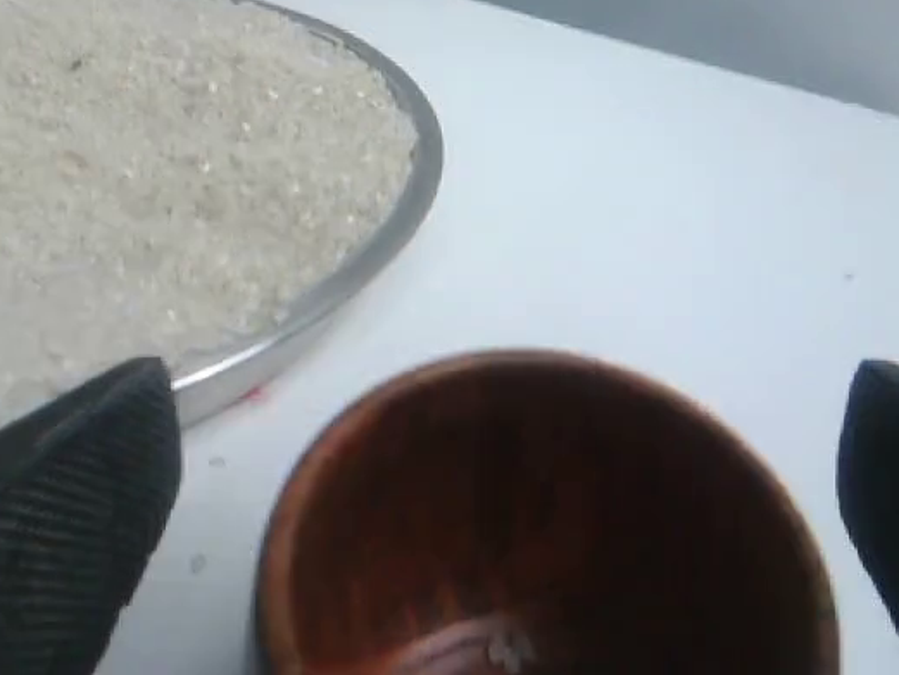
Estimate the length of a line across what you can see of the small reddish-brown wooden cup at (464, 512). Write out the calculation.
Physical size ≈ 6.5 cm
Edge pixels: (273, 512), (798, 512)
Size in the image = 798 - 273 = 525 px
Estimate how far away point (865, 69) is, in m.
0.431
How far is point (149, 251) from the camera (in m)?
0.241
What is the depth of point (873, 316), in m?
0.277
